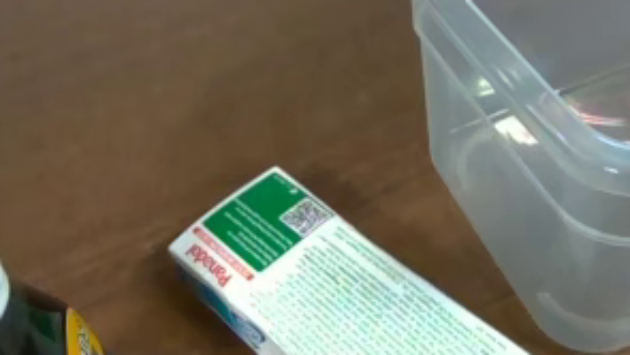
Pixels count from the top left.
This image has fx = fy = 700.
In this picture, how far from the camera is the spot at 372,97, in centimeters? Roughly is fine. I'd say 32 cm.
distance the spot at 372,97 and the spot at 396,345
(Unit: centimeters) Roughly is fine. Roughly 15 cm.
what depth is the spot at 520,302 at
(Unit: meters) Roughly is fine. Looks like 0.24 m.
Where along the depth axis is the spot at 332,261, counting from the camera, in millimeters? The depth is 223 mm.
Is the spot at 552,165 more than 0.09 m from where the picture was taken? Yep.
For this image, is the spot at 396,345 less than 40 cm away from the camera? Yep.
